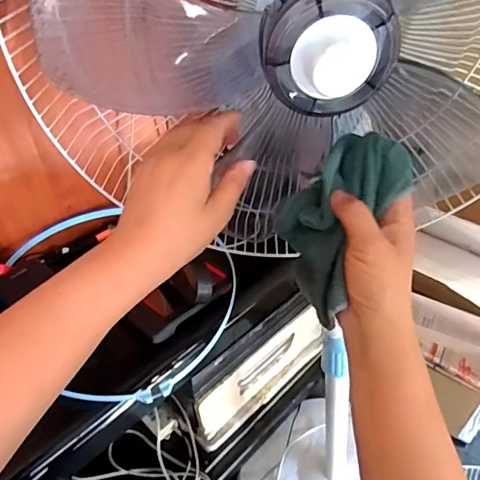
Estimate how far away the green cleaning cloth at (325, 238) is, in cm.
35.0
